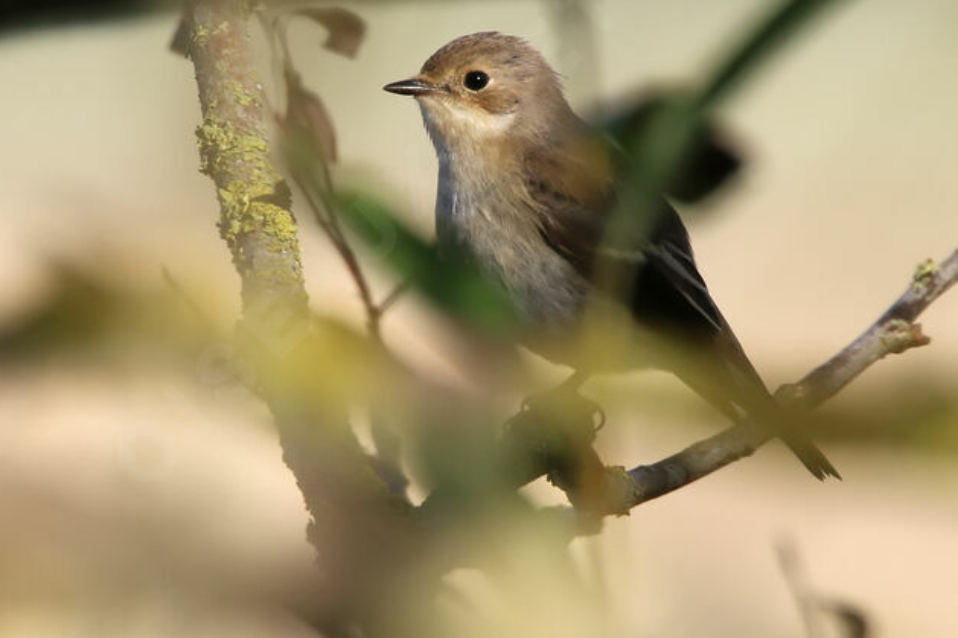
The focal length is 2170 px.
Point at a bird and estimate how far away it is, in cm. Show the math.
Location: (562, 220)
Edges: (425, 64), (818, 475)
Size in pixels = √((818 - 425)² + (475 - 64)²) = 569 px
Physical size ≈ 11.8 cm
Distance from the camera = focal length · physical size / size in pixels = 2170 · 11.8 / 569 = 45.0 cm
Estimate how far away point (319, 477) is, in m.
0.234
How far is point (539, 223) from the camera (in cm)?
46.1
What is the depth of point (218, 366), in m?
0.235
